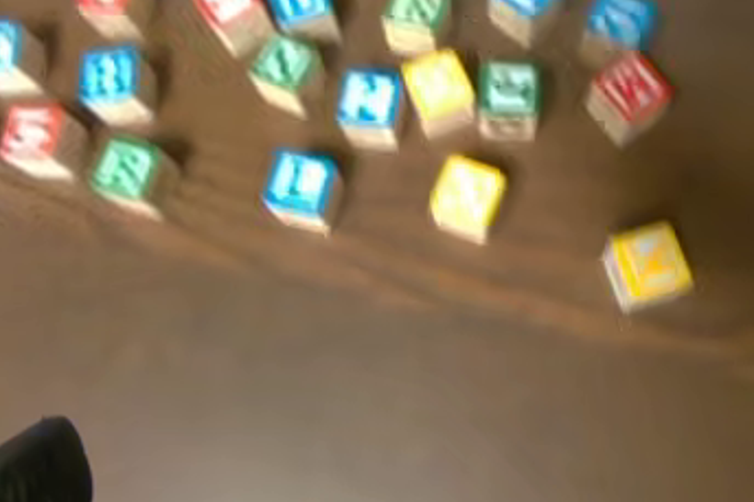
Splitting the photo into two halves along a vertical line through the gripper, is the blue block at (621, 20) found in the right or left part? right
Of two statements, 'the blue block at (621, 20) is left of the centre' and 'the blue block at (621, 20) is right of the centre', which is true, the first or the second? the second
